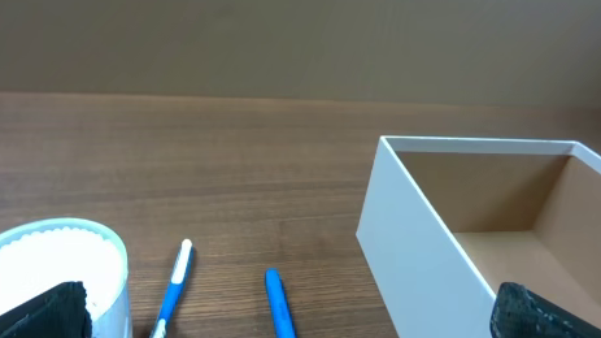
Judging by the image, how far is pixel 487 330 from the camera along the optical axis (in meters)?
0.211

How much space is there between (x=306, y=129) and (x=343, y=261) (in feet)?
0.786

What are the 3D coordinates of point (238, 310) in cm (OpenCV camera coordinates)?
(-4.4, 10.0, 30.2)

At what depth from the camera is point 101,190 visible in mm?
395

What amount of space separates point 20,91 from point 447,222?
553 millimetres

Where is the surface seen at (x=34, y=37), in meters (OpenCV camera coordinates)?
(-0.335, -0.166, 0.514)

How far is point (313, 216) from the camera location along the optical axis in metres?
0.402

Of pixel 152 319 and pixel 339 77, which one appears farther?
pixel 339 77

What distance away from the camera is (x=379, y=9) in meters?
0.586

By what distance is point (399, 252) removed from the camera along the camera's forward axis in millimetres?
304

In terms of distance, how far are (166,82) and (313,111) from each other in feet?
0.690

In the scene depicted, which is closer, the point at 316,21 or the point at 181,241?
the point at 181,241

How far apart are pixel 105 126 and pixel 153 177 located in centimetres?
12.8

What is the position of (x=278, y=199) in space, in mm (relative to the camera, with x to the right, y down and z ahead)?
(-22, 30, 419)

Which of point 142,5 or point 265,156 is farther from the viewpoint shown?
point 142,5

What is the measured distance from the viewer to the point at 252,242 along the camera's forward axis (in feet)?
1.188

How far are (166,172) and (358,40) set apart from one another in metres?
0.338

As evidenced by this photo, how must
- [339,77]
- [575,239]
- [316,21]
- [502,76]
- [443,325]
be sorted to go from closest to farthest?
[443,325] → [575,239] → [316,21] → [339,77] → [502,76]

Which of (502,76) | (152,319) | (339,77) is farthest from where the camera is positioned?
(502,76)

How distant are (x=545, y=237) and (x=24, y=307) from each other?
432 millimetres

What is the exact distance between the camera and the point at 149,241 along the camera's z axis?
0.349 metres

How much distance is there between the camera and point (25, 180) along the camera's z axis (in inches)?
15.53

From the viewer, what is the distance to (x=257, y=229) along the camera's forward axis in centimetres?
37.8
